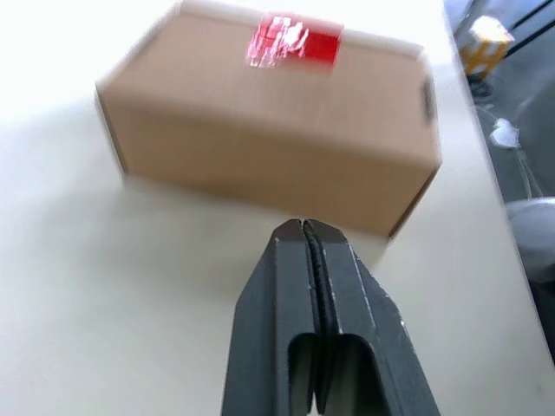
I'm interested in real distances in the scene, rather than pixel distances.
Query: How much is the distance from pixel (x=358, y=293) to pixel (x=320, y=402)? Reply in plain English.
Result: ~0.023 meters
Query: How far is pixel (x=330, y=264) from pixel (x=414, y=370)? Reply in plain English.
Result: Best guess: 0.024 meters.
Query: quick q: pixel (x=238, y=315) under 0.1 meters from the cam?
Result: yes
Query: Pixel (x=348, y=273) — depth? Reply in plain English.
Result: Estimated at 0.067 meters.
Query: Please compute the straight-line distance between pixel (x=348, y=273) and pixel (x=238, y=315). Reply in plain English.
Result: Approximately 0.023 meters.
